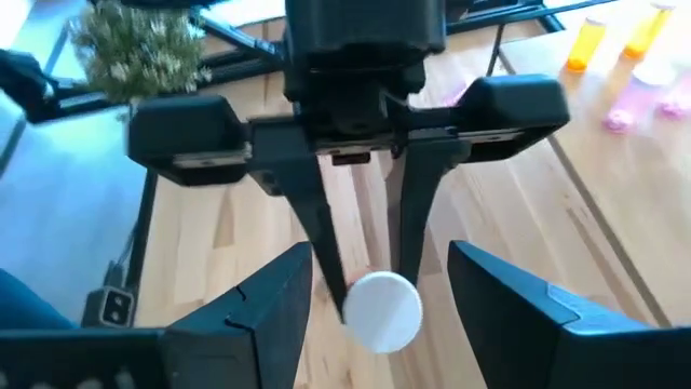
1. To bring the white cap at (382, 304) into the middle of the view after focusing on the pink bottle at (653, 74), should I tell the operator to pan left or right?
Left
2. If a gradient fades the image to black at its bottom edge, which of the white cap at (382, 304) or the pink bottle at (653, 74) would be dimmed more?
The white cap
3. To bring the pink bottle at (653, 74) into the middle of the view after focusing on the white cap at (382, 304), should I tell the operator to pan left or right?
Right
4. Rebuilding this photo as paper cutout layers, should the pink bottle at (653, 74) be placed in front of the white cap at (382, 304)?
No
